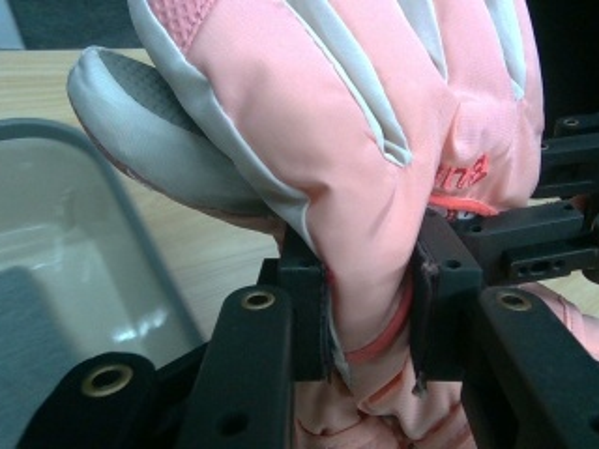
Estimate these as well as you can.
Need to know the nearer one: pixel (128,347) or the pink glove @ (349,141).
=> The pink glove @ (349,141).
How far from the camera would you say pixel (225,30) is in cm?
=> Approximately 7.0cm.
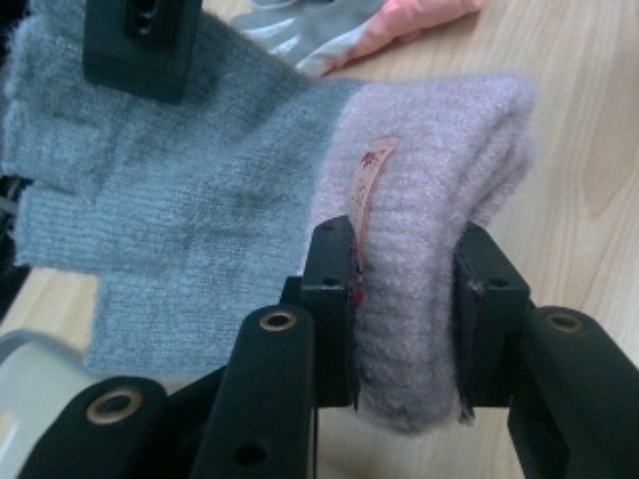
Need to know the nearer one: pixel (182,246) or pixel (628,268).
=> Pixel (182,246).
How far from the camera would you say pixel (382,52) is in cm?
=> Approximately 33.4cm.
